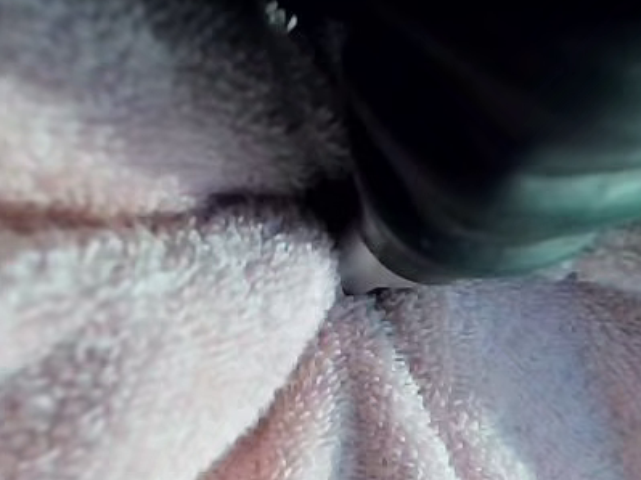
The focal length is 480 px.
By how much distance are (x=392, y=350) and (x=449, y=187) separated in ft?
0.115

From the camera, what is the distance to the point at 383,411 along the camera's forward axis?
8.3 cm

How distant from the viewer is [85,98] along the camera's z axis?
0.065 metres

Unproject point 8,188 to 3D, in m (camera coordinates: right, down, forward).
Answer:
(-0.038, -0.006, 0.060)

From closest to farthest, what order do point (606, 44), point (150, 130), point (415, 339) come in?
1. point (606, 44)
2. point (150, 130)
3. point (415, 339)

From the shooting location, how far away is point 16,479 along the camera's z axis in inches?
2.34

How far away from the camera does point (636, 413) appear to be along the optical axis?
90mm

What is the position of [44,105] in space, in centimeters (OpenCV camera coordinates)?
(-3.4, -1.7, 6.2)

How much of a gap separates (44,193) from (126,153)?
12mm

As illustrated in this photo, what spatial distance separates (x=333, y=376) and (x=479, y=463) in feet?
0.104

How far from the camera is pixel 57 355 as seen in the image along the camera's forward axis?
2.46 inches

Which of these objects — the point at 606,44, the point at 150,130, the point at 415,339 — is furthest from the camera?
the point at 415,339

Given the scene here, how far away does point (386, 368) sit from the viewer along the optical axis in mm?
87

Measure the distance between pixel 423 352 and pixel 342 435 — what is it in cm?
2.2

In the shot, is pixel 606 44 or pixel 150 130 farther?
pixel 150 130

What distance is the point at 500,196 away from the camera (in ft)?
0.216

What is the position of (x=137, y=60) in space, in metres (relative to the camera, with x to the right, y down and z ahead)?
(-0.025, -0.025, 0.069)

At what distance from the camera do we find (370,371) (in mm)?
85

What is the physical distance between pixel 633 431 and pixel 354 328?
5.7cm

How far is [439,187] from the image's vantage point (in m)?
0.069

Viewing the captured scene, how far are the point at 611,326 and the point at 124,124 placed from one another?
92mm

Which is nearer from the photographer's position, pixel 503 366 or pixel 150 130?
pixel 150 130

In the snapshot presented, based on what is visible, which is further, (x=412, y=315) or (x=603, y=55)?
(x=412, y=315)
